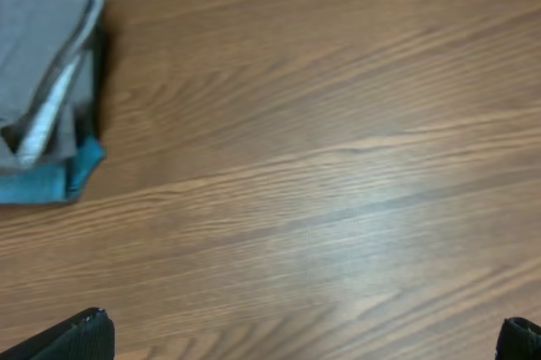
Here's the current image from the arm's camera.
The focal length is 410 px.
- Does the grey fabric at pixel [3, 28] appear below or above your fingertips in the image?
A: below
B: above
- B
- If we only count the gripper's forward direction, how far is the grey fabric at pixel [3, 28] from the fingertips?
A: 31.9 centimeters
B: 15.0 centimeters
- A
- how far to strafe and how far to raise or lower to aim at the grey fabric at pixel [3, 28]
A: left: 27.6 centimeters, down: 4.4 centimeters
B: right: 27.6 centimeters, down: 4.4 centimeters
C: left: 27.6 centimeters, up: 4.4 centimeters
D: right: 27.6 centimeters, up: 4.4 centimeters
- C
